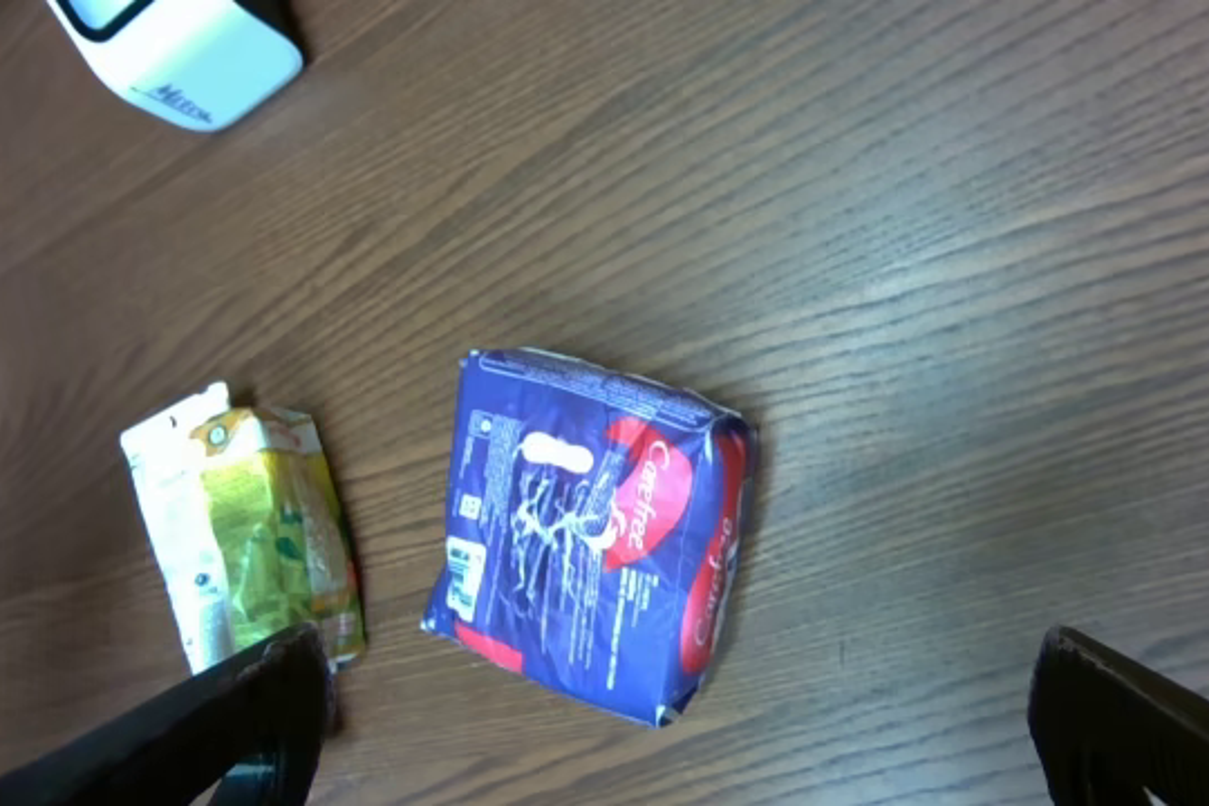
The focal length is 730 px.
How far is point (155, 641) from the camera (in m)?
0.45
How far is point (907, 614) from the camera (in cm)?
29.7
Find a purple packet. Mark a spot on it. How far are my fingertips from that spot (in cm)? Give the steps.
Where the fingertips would meet: at (674, 667), depth ~ 9.5 cm
Purple packet: at (601, 469), depth ~ 27.5 cm
Forward = object depth - fingertip depth = 27.5 - 9.5 = 18.0 cm
Right of the fingertips ~ -2.8 cm
Down from the fingertips ~ -0.9 cm
Distance = sqrt(forward**2 + right**2 + down**2) = sqrt(18.0**2 + (-2.8)**2 + (-0.9)**2) = 18.2 cm
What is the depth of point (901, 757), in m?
0.30
